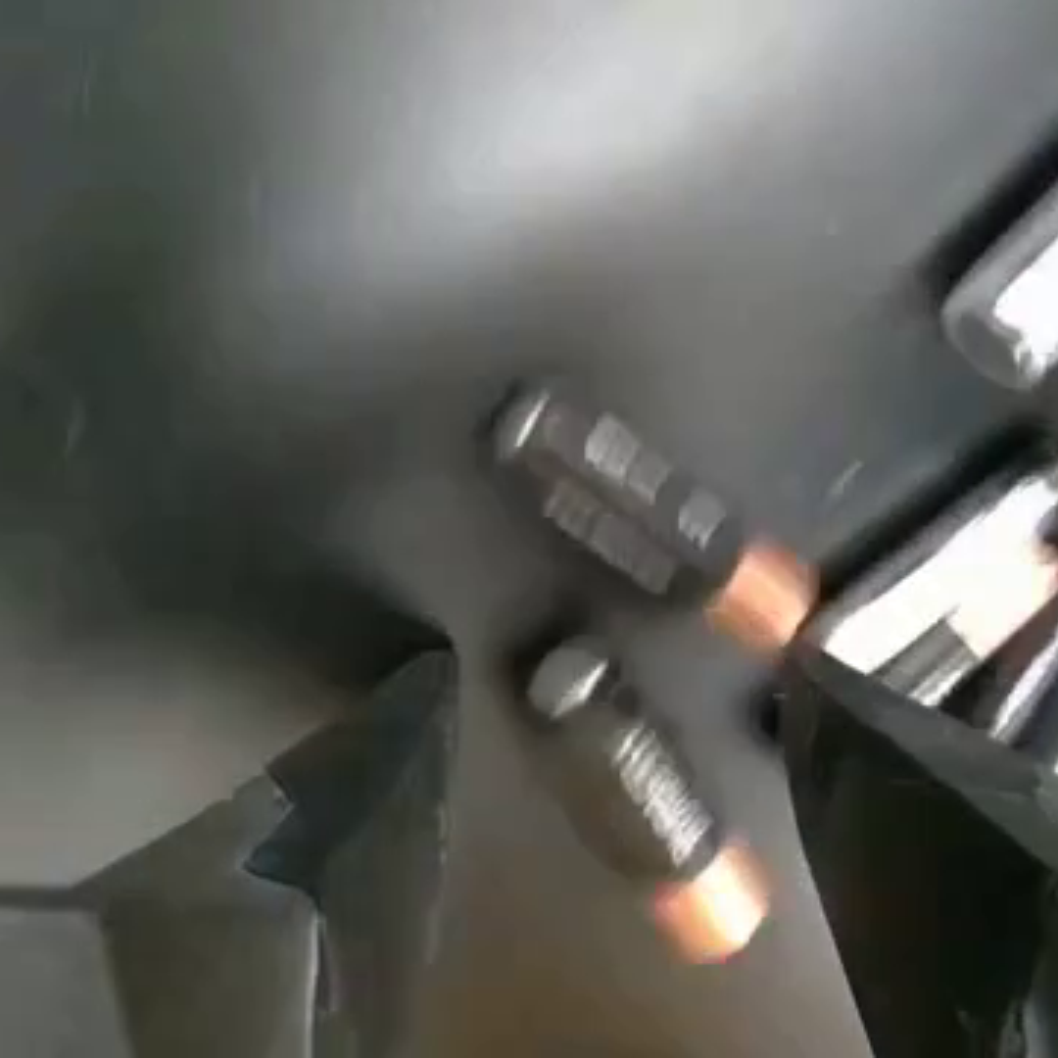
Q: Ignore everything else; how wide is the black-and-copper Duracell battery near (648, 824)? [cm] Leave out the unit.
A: 1.7
